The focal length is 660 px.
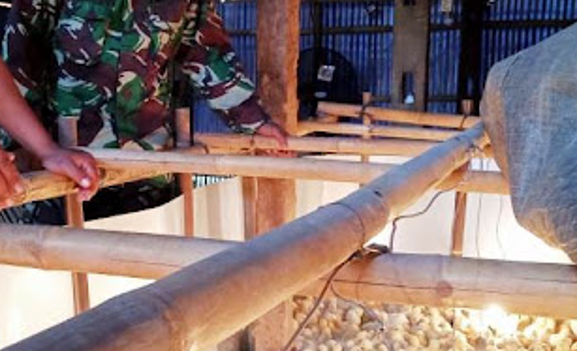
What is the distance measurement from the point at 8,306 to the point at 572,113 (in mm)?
1580

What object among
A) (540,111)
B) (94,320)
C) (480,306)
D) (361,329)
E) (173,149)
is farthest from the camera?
(361,329)

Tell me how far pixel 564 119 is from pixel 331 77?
328 inches

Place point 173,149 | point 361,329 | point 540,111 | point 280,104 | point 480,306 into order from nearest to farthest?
point 480,306 < point 540,111 < point 173,149 < point 280,104 < point 361,329

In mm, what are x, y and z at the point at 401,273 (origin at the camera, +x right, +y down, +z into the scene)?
(173, 150, 1079)

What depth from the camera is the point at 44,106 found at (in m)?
2.43

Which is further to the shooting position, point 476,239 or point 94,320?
point 476,239

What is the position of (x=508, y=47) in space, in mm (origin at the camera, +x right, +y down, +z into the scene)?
(3078, -1821, 9589)

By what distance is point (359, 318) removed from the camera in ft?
12.9

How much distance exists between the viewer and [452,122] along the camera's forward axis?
4099 millimetres

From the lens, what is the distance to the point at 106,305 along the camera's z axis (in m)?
0.52

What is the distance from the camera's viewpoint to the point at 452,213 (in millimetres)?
4432

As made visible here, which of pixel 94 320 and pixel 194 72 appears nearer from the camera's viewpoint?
pixel 94 320

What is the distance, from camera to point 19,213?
5.44 meters

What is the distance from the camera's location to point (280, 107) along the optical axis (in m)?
3.22

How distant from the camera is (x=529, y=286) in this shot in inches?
40.5

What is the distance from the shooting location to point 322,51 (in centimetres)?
999

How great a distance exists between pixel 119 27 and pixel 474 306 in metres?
1.78

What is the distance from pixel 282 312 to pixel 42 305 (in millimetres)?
1549

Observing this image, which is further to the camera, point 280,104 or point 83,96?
point 280,104

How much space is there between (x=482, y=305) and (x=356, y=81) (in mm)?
9115

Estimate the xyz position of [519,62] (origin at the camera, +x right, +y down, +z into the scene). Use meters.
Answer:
(0.53, -0.26, 1.57)

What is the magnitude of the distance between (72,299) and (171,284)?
171 cm
